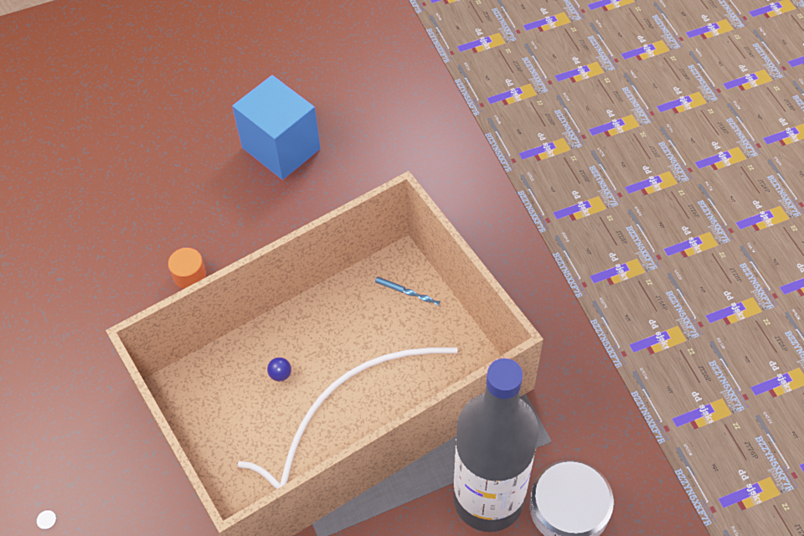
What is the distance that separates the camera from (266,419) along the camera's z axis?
1236mm

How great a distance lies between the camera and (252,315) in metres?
1.296

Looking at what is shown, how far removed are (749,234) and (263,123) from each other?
1150mm

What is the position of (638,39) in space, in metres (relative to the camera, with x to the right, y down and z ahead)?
(0.514, -0.496, 2.398)

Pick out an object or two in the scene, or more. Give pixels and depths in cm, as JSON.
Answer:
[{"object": "ball", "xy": [279, 369], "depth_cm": 123.9}]

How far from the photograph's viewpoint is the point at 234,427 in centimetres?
123.2

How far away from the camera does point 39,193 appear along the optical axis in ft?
4.623

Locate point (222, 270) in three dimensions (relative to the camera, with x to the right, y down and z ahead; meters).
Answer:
(-0.196, 0.003, 1.202)

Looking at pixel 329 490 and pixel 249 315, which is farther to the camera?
pixel 249 315

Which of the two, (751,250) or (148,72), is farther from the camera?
(751,250)

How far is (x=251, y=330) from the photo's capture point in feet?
4.251

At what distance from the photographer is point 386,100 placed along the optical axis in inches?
58.17

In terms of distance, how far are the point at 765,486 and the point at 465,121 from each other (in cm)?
87.6

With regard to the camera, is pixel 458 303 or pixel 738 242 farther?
pixel 738 242

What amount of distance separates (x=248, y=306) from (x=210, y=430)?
148 millimetres

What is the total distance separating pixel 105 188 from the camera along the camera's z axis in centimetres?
141.1

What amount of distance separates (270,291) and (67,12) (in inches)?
23.14

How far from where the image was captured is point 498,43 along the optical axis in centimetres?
240.1
